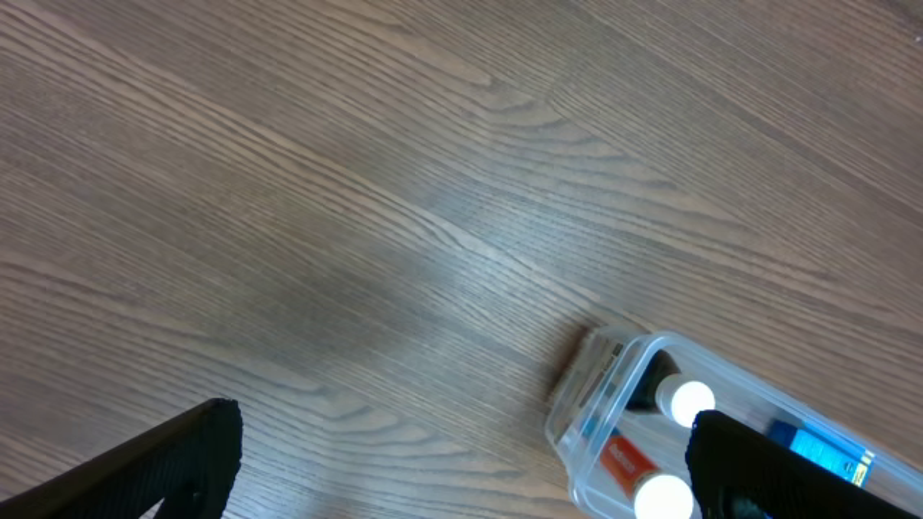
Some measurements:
The gripper needs to line up with the container near 597,384; what side-to-side move does that take?
[1] left by 3.9 in [2] right by 3.9 in
=> 2
What forward advance puts the fingertips level with the container near 597,384?
[1] 12.6 in [2] 20.4 in [3] 7.8 in [4] 4.8 in
=> 3
